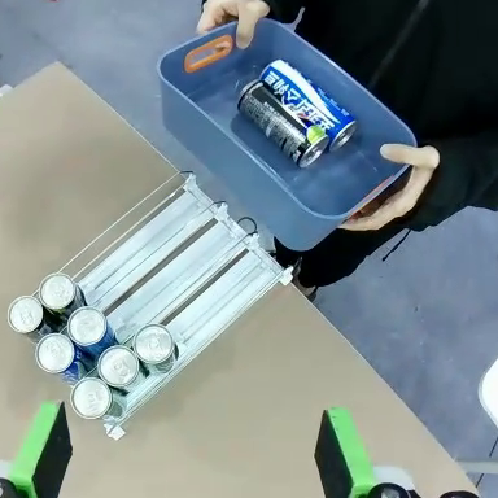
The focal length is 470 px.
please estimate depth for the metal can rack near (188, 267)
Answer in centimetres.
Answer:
About 75.5 centimeters.
